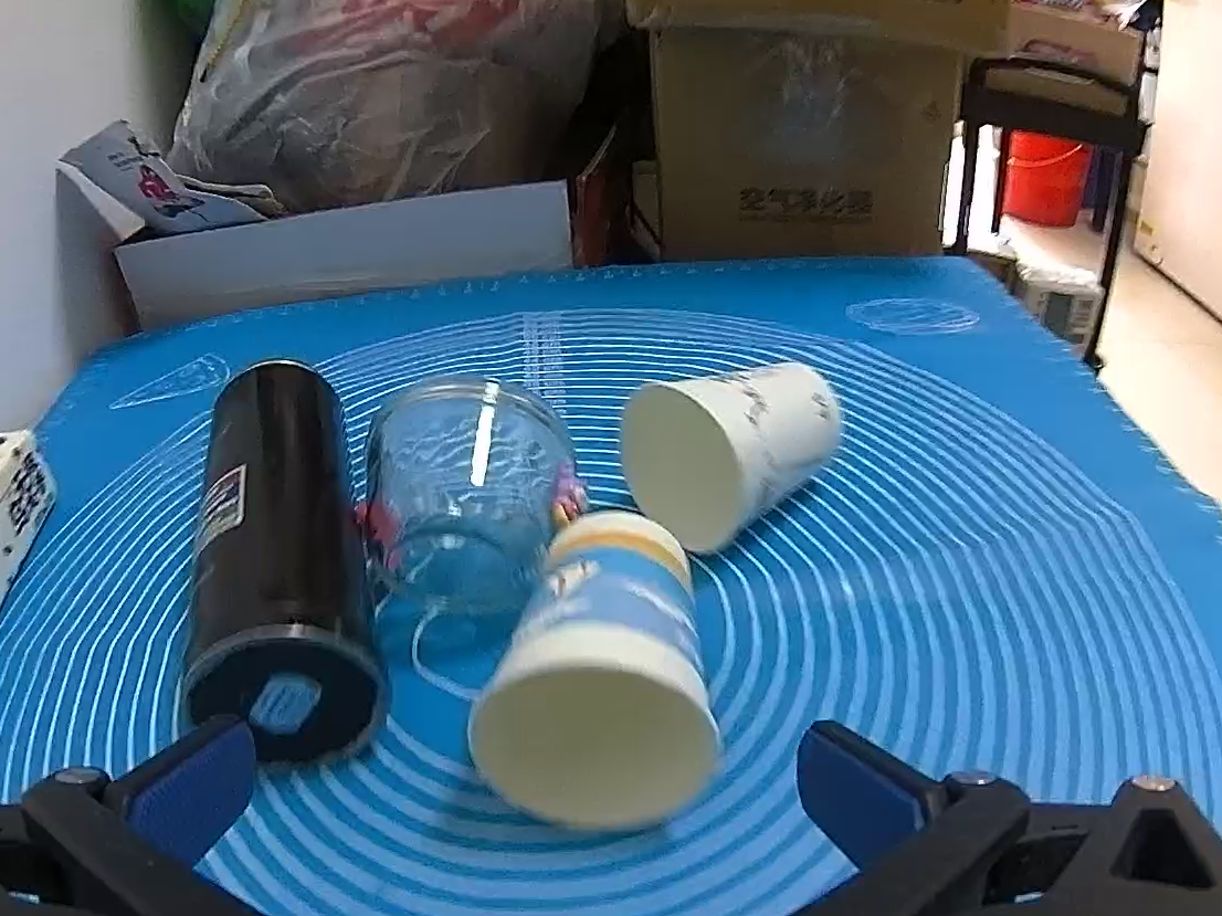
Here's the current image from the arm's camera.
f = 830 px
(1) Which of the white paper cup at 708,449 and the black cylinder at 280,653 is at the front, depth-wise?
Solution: The black cylinder
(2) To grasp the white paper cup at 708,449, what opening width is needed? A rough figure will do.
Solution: Approx. 6 centimeters
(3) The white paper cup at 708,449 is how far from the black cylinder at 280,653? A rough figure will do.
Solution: Approx. 17 centimeters
